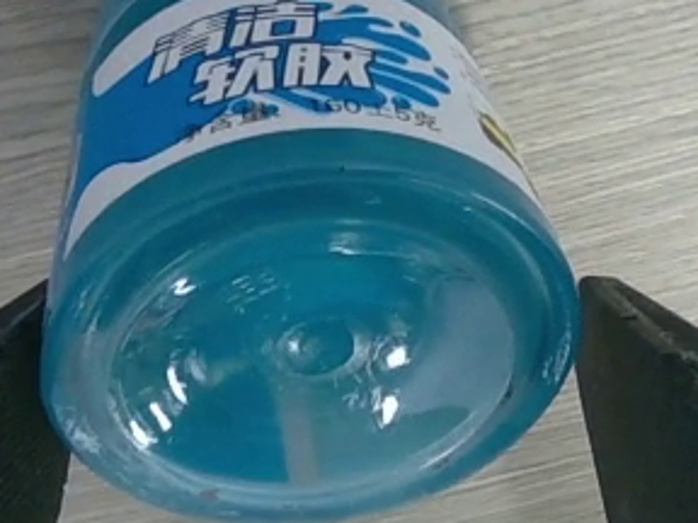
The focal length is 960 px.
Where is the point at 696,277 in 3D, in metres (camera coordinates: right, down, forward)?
(0.081, 0.004, 0.221)

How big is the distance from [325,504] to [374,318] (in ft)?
0.10

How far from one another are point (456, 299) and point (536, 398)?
0.02 metres

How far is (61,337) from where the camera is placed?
0.11 meters

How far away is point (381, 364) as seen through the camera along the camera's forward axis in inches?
4.64

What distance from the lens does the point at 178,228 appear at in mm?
100

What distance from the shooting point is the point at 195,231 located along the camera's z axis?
0.10m

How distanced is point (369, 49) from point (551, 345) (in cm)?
4.3

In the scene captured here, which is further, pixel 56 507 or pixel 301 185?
pixel 56 507

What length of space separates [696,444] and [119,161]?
70 mm

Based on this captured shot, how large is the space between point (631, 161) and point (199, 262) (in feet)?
0.39

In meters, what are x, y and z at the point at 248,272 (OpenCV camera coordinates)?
(-0.011, 0.001, 0.104)

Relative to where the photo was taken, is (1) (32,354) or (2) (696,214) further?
(2) (696,214)

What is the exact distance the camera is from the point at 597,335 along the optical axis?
0.441 feet

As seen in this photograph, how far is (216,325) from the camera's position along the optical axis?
0.11 m

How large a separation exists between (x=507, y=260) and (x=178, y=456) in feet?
0.15

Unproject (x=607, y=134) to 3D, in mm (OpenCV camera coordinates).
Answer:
(51, -25, 187)

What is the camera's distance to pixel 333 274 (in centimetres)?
10.6

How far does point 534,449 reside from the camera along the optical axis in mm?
259

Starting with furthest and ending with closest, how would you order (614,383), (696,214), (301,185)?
1. (696,214)
2. (614,383)
3. (301,185)

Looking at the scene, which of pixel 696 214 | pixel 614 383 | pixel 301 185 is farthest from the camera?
pixel 696 214

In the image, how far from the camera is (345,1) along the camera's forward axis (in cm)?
12.3

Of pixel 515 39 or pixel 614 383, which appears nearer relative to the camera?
pixel 614 383
